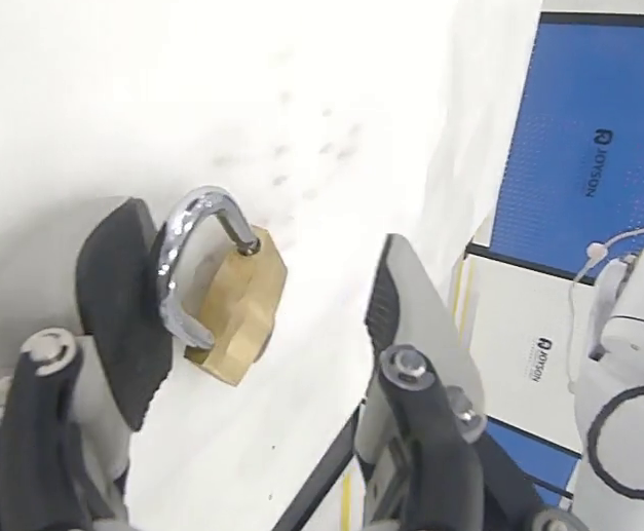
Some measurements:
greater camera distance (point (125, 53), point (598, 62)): Point (598, 62)
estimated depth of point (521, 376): 429.0 cm
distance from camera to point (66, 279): 10.6 cm
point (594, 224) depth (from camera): 318.2 cm
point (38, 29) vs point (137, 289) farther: Point (137, 289)
